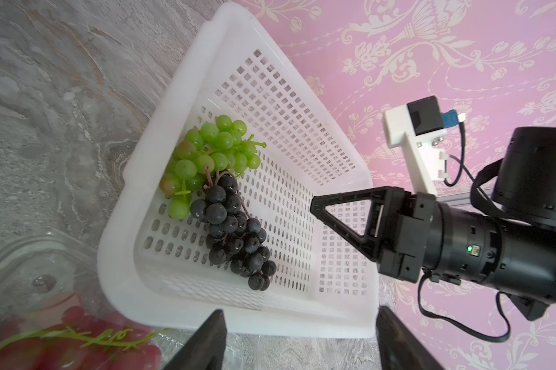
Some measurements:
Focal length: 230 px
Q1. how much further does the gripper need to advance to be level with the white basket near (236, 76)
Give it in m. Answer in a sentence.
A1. Looking down the gripper's axis, the fingertips are behind the white basket near (236, 76) by 0.229m.

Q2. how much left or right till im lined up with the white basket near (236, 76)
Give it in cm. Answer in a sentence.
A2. The arm's lateral step to align the jaws with the white basket near (236, 76) is 7.6cm left.

